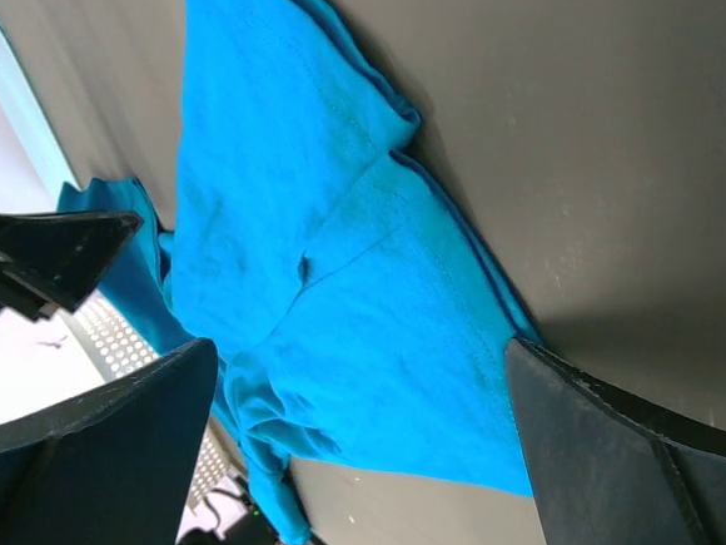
dist the surface at (1, 376) to the blue t-shirt at (299, 189)? Round it.
roughly 0.81 metres
How far off is the blue t-shirt at (299, 189) from whoever took this picture? Round it.
Estimated at 0.19 metres.
Depth comparison between the surface at (611, 355) and the surface at (406, 521): which is farther?
The surface at (406, 521), I'd say.
Using depth, how far is the surface at (346, 444) from the surface at (125, 540)? Round it.
About 0.21 metres, straight-line.
the camera and the surface at (641, 336) less than 0.3 metres apart? (Y/N)
Y
In this picture, how far from the camera is the surface at (125, 540)? Round it.
Depth: 0.09 metres.
Give me the depth of the surface at (1, 376). Round it.
About 0.76 metres from the camera.
